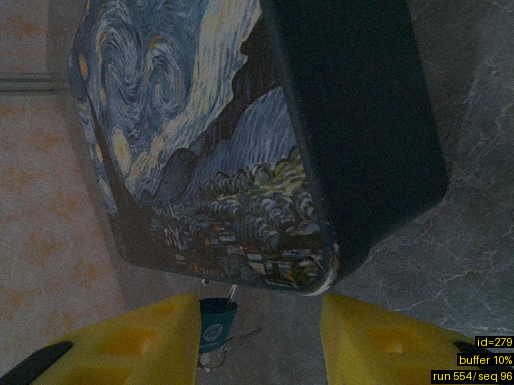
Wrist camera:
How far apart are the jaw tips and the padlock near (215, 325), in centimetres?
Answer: ~7.0 cm
